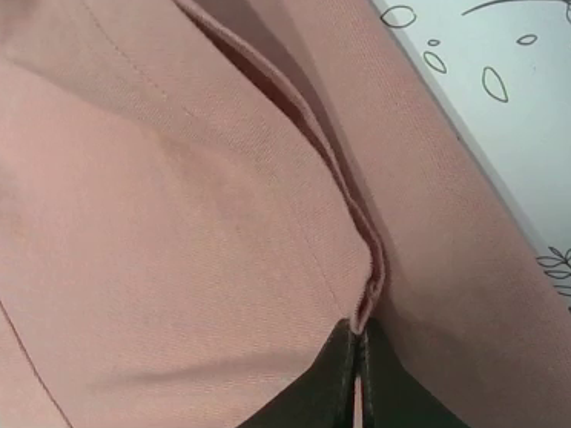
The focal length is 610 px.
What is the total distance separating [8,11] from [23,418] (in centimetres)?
15.2

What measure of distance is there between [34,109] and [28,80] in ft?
0.036

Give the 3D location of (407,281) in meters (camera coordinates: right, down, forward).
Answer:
(0.029, 0.016, 0.140)

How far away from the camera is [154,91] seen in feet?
0.604

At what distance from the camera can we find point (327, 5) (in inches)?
6.08

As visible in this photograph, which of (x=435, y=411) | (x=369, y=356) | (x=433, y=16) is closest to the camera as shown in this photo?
(x=435, y=411)

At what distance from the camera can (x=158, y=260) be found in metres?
0.192

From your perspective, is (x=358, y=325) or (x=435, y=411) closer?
(x=435, y=411)

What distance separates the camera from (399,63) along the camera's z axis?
5.61 inches

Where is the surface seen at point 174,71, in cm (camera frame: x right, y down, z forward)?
(-3.1, -4.0, 17.9)

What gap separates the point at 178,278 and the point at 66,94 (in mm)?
80

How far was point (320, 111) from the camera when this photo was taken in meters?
0.156

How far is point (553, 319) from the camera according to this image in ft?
0.392

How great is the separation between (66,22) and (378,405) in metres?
0.179

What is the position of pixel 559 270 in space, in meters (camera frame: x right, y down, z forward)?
(0.057, 0.012, 0.120)

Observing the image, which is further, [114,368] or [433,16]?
[114,368]

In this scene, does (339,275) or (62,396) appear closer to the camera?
(339,275)

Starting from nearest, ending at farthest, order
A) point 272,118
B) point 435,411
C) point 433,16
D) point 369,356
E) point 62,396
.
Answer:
point 435,411, point 369,356, point 433,16, point 272,118, point 62,396

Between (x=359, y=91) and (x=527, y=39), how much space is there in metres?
0.041

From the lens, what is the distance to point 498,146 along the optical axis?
0.129 meters

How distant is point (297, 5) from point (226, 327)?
0.090m

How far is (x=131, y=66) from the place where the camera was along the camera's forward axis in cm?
19.0

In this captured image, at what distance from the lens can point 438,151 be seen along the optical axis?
13.6 cm
